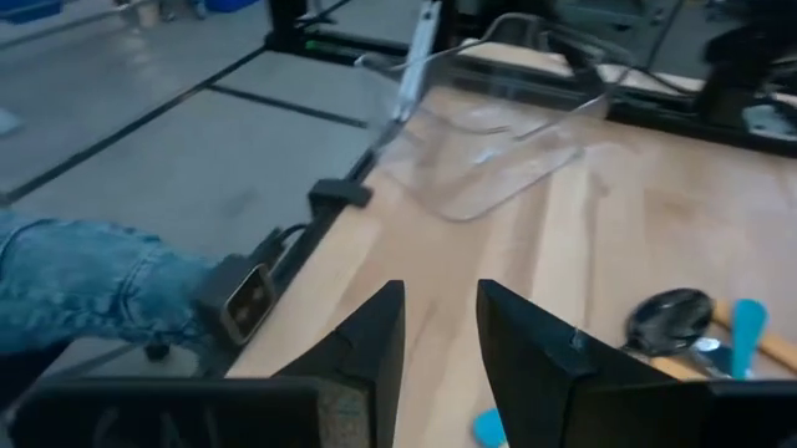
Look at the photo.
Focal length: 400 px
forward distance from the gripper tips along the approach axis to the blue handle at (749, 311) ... 0.17 m
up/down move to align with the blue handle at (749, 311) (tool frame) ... 0.12 m down
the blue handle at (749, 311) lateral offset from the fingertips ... 0.26 m to the right
